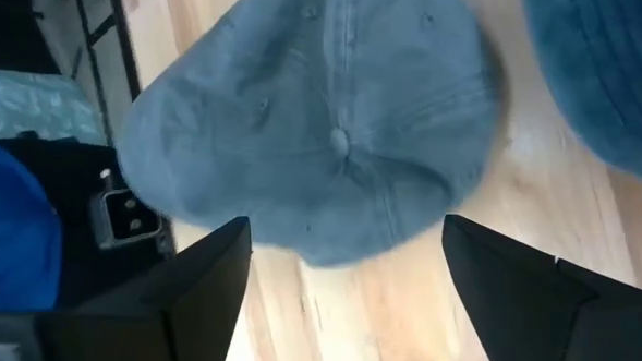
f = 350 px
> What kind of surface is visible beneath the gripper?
A light wood-grain surface
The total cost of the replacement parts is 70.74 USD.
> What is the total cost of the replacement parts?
70.74 USD
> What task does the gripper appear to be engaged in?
The gripper appears to be positioned to pick up a cap.
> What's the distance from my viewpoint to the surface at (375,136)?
18.2 cm
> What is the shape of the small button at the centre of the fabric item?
Round
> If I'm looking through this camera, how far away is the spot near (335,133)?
19.7 cm
